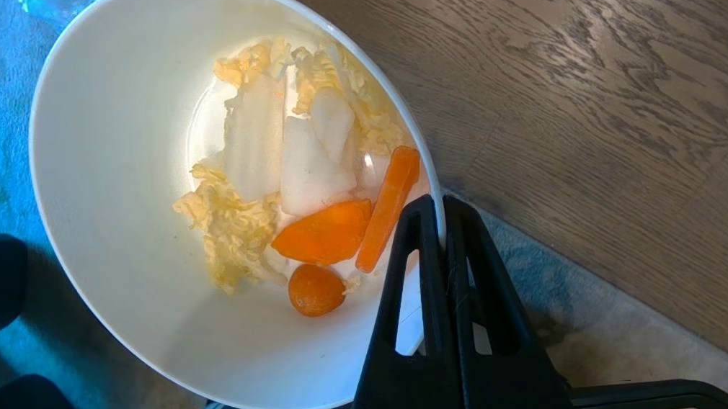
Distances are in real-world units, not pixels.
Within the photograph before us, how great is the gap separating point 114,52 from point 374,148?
7.9 cm

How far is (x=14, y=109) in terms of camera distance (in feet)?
3.24

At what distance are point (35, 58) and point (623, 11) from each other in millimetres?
1022

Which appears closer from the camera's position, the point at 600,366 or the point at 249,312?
the point at 249,312

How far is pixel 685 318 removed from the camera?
0.69 meters

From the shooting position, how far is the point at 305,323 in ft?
0.55

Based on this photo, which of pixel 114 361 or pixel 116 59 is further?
pixel 114 361

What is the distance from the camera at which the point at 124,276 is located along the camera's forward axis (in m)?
0.16

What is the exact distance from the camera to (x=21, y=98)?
975 millimetres

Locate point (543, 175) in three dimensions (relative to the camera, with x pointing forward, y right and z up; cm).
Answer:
(70.4, 28.0, 4.5)

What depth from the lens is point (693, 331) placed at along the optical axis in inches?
27.13

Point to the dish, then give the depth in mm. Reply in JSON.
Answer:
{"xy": [148, 210], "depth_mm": 167}

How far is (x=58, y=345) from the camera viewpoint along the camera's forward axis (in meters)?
1.14

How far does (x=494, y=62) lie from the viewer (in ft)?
2.25

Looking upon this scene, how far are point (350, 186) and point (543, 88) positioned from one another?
60.5 cm

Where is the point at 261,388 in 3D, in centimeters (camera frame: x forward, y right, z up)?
(14.6, -3.2, -5.8)

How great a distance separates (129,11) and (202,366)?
0.346ft

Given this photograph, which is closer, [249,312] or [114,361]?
[249,312]
